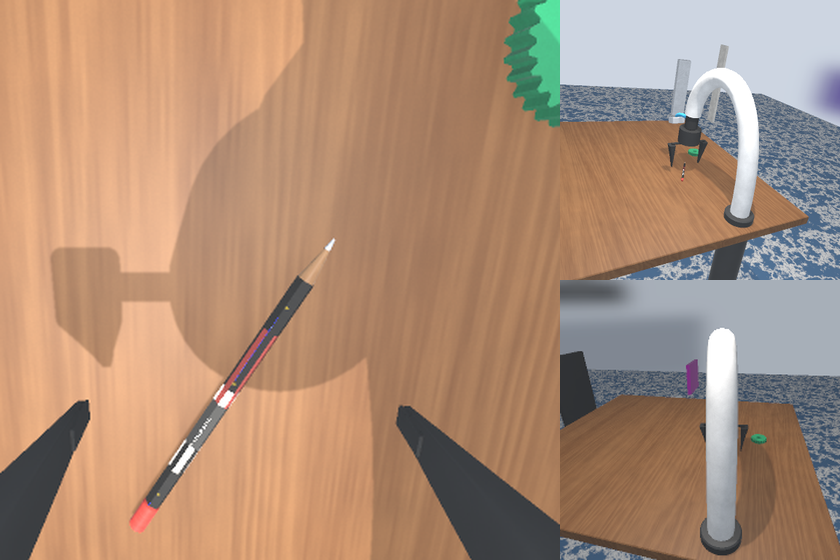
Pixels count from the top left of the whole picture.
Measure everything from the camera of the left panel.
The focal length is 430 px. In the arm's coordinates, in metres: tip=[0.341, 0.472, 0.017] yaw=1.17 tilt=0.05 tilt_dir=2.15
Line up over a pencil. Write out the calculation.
Pencil: at (229, 389)
Going straight down, the gripper lands at: (239, 384)
Offset right in the image: about -0.005 m
Offset up in the image: about -0.002 m
Image right, in the arm's axes = (cos(yaw), sin(yaw)) = (cos(1.17), sin(1.17)) = (0.390, 0.921)
Image up, in the arm's axes = (-sin(yaw), cos(yaw)) = (-0.921, 0.390)
Move = offset right * image right + offset up * image up = -0.005 * (0.390, 0.921) + (-0.002) * (-0.921, 0.390) = (0.000, -0.005) m
New position = tip + move = (0.341, 0.472) + (0.000, -0.005) = (0.341, 0.467) m
Length of the move = sqrt(0.000^2 + (-0.005)^2) = 0.005 m
Lined up before the move (within 0.02 m)? 0.005 < 0.02, so yes
